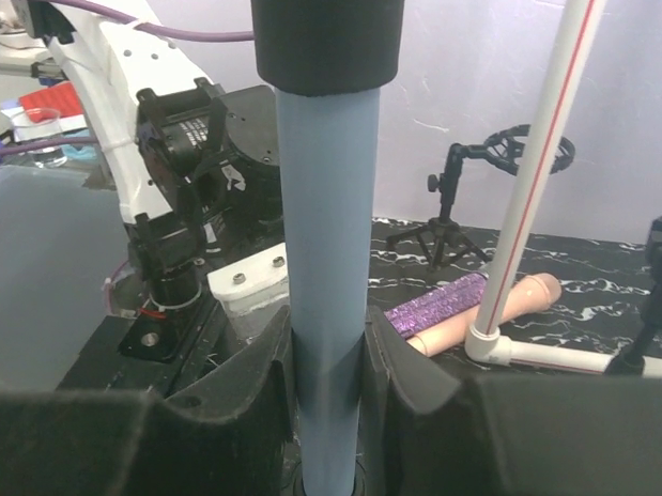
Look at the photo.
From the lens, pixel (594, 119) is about 67.7 centimetres away.
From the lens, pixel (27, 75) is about 125.3 centimetres away.
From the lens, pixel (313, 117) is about 8.5 centimetres away.
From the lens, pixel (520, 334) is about 57.8 centimetres away.
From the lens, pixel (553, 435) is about 3.1 centimetres away.
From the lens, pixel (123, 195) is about 50.4 centimetres away.
